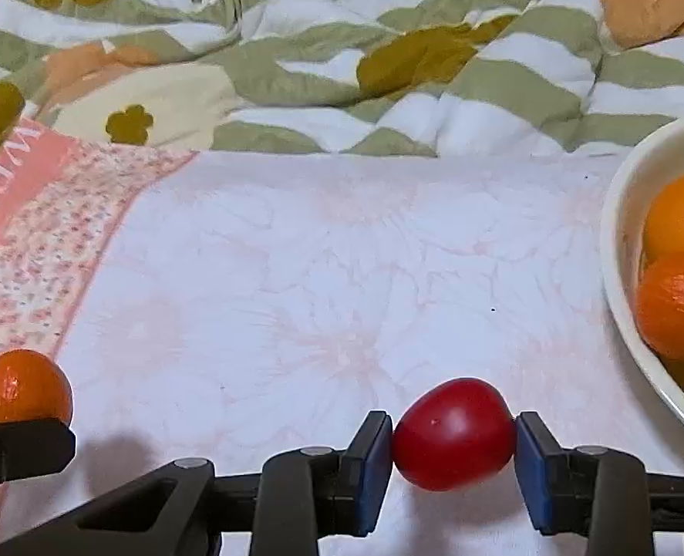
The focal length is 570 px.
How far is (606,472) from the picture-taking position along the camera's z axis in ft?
0.28

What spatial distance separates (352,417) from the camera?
214 mm

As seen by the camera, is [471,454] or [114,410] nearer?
[471,454]

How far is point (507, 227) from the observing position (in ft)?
0.82

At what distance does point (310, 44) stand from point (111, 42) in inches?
13.80

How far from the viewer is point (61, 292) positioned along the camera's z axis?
0.30m

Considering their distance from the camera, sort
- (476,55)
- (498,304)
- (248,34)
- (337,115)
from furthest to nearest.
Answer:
(248,34), (337,115), (476,55), (498,304)

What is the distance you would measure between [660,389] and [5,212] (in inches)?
16.27

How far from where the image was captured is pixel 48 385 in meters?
0.17

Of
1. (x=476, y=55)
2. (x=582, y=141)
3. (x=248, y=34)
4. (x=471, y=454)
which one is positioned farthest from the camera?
(x=248, y=34)

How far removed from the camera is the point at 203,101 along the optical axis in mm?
689

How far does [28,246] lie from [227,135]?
0.37m

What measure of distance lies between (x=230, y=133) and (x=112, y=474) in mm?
507

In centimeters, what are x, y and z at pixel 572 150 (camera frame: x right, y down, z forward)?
(22.8, -13.0, 53.6)

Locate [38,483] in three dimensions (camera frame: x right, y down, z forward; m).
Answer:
(-0.144, 0.091, 0.227)

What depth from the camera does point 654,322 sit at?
16.0 centimetres

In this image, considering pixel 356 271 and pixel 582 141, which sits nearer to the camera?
pixel 356 271

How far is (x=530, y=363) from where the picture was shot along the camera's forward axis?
209 millimetres

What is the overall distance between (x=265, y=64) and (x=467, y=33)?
263 millimetres

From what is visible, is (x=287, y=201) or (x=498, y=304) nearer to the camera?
(x=498, y=304)

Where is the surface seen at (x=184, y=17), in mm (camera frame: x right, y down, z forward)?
(-270, -418, 848)

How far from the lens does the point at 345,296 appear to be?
0.25 m

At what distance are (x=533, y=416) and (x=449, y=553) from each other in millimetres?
73
